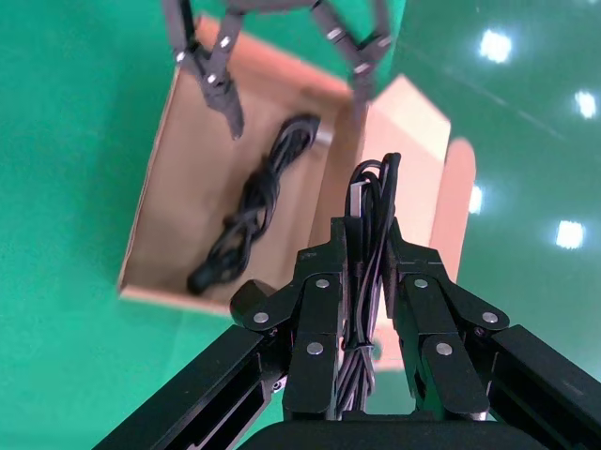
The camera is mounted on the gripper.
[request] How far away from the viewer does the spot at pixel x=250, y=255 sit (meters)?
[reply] 0.404 meters.
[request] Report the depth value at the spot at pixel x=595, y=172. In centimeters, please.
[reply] 133.8 centimeters.
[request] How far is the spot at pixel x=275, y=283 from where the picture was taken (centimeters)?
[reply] 41.7 centimeters.
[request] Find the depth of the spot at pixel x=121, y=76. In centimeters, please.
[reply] 36.0 centimeters.
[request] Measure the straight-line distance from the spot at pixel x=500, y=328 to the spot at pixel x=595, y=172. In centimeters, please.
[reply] 160.6 centimeters.
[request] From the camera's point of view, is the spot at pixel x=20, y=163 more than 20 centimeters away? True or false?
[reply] True.
